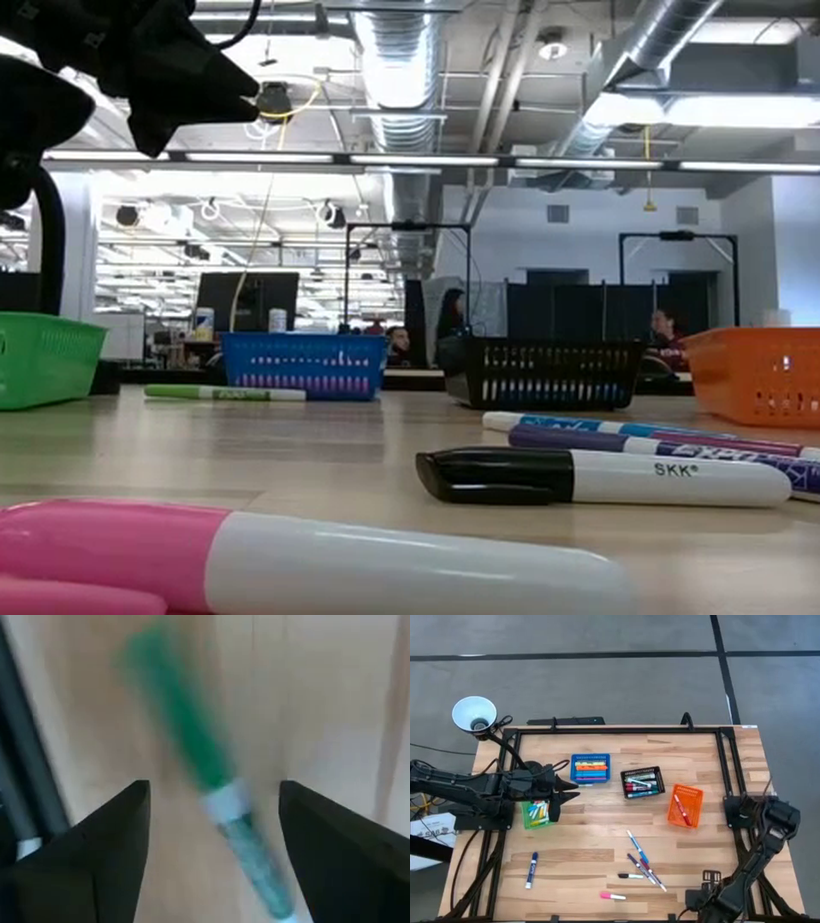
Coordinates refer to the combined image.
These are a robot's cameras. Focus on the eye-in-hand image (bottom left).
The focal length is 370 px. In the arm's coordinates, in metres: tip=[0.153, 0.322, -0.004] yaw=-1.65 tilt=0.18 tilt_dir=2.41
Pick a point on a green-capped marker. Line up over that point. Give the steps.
Green-capped marker: pixel (207, 773)
Going straight down, the gripper lands at: (214, 791)
Error right in the image ≈ -0.002 m
Error up in the image ≈ 0.007 m
Image right, in the arm's axes = (cos(yaw), sin(yaw)) = (cos(-1.65), sin(-1.65)) = (-0.079, -0.997)
Image up, in the arm's axes = (-sin(yaw), cos(yaw)) = (0.997, -0.079)
Move = error right × image right + error up × image up = -0.002 × (-0.079, -0.997) + 0.007 × (0.997, -0.079) = (0.007, 0.001) m
Goal = tip + move = (0.153, 0.322) + (0.007, 0.001) = (0.160, 0.323) m
Distance to move = √(0.007² + 0.001²) = 0.007 m
Lined up to begin with (within 0.02 m)? 0.007 < 0.02, so yes
